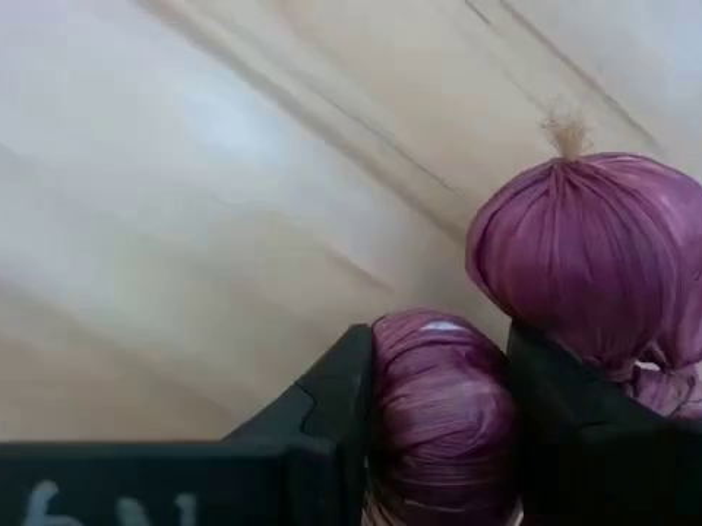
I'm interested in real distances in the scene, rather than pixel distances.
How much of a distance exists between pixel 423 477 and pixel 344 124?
98 mm

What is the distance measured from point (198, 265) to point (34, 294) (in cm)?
3.9

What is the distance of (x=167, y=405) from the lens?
128 mm

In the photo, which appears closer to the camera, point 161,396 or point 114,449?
point 114,449

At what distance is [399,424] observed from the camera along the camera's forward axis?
82mm

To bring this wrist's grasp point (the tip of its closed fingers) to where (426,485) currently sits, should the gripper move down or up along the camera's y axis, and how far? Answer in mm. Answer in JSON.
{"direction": "down", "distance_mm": 17}

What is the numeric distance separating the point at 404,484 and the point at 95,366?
3.41 inches

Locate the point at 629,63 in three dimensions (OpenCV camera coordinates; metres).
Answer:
(0.098, -0.070, 0.162)

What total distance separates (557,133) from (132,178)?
0.128 m

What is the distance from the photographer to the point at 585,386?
0.071m

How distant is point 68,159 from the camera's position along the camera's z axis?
4.83 inches

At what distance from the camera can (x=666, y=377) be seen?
0.088 meters

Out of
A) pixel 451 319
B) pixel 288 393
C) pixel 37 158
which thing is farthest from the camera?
pixel 37 158

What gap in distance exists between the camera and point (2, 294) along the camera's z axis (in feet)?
0.392

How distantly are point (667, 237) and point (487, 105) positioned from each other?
8.6 cm

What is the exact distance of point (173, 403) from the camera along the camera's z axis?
128 millimetres

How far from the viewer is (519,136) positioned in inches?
5.97

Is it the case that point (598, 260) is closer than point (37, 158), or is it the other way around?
point (598, 260)

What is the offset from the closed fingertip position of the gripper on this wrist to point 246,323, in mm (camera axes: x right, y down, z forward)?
(-45, -4, 25)

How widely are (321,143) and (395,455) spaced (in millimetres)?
89

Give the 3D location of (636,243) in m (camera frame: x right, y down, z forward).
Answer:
(0.048, -0.003, 0.077)

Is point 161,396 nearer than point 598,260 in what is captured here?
No

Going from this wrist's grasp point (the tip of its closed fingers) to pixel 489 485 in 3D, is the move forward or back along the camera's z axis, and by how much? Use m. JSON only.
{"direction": "back", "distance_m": 0.030}

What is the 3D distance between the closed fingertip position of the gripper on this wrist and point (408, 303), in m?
0.036

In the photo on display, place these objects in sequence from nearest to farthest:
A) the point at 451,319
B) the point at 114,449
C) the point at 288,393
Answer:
the point at 114,449, the point at 288,393, the point at 451,319

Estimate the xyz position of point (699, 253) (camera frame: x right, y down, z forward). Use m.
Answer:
(0.062, -0.002, 0.080)

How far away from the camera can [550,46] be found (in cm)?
15.4
